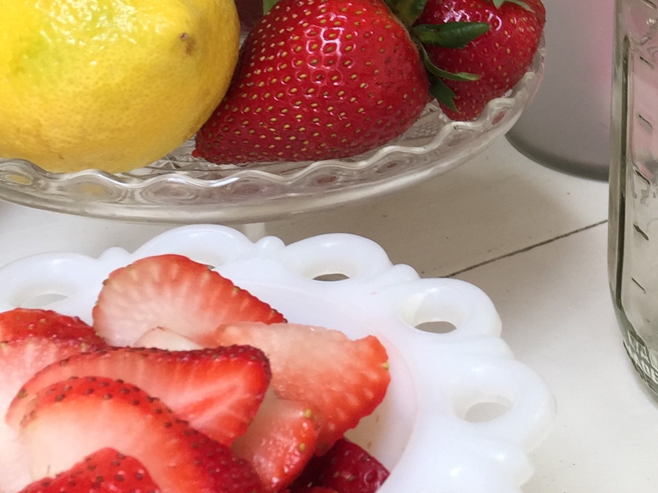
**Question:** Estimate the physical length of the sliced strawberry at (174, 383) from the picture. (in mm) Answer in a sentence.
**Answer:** Measured along its longest side, the sliced strawberry at (174, 383) is about 49 mm.

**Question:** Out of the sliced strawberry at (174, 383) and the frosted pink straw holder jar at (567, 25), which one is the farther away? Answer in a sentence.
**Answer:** Comparing the frosted pink straw holder jar at (567, 25) and the sliced strawberry at (174, 383), the more distant object is the frosted pink straw holder jar.

